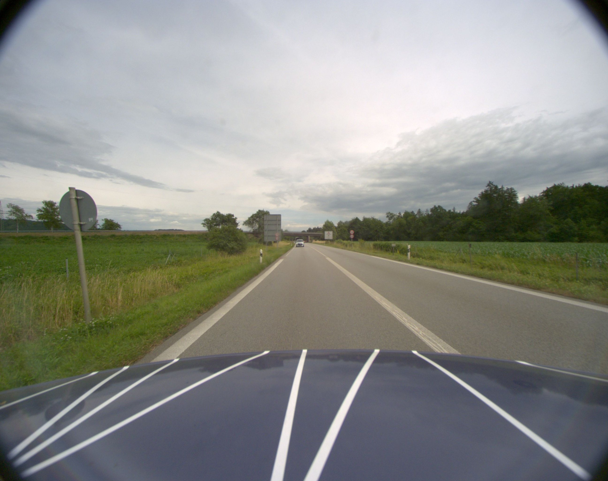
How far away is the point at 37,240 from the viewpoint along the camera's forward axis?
70.4m

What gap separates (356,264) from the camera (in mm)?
13656

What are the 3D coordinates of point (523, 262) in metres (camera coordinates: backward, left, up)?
(-14.15, -14.49, -1.28)

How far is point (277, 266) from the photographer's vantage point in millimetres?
13939

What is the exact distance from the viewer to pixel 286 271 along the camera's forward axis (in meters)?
11.6

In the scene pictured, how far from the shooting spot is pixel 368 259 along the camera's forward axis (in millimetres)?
16420

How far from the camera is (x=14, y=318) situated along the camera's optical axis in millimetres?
5165

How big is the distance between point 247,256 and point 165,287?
50.6 ft

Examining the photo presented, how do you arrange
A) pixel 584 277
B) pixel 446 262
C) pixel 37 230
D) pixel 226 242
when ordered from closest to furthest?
pixel 584 277, pixel 446 262, pixel 226 242, pixel 37 230

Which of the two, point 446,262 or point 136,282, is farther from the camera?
point 446,262

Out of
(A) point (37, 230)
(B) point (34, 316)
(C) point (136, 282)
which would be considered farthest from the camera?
(A) point (37, 230)

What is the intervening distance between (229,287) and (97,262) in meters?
19.2

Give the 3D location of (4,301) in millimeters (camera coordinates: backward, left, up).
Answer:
(-5586, 7881, -1525)

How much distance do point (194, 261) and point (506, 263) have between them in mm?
23348

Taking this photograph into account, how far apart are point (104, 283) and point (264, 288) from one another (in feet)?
22.2

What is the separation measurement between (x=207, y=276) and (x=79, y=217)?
26.6 feet

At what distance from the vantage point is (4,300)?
6191 millimetres

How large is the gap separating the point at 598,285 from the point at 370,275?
8.48 m

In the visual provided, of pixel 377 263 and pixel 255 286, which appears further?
pixel 377 263

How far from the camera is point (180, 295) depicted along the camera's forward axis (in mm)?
8701

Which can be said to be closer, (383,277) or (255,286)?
(255,286)

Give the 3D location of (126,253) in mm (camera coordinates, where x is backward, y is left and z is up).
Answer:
(-26971, 22576, -1372)

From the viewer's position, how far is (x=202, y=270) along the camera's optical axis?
1354cm
